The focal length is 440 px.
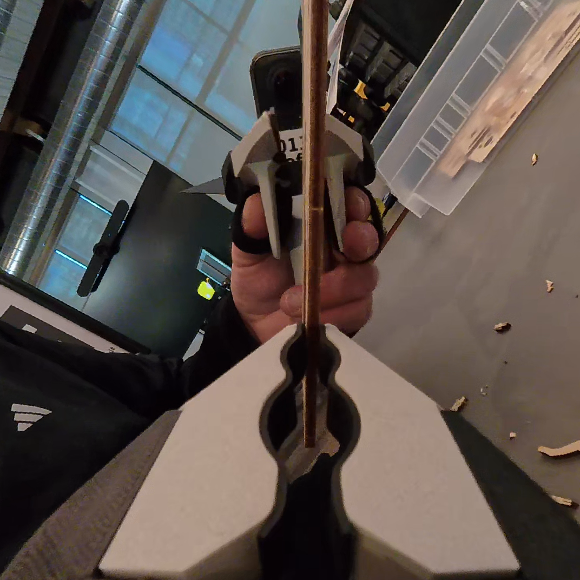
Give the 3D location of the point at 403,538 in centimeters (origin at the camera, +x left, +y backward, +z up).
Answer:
(-1.8, -6.1, -3.9)

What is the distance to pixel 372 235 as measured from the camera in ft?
0.88

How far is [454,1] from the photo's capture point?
0.68m

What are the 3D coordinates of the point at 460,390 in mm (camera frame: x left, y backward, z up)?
(-115, -278, -69)

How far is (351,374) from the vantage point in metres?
0.10

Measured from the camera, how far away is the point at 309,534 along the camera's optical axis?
300mm

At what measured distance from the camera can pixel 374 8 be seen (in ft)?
2.23

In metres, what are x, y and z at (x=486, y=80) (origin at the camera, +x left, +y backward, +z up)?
(-0.195, -0.462, 0.197)

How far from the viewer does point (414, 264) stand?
51.4cm

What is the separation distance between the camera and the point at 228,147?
16.809 feet

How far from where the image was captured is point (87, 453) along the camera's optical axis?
0.31m

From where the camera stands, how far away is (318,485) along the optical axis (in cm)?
37.4
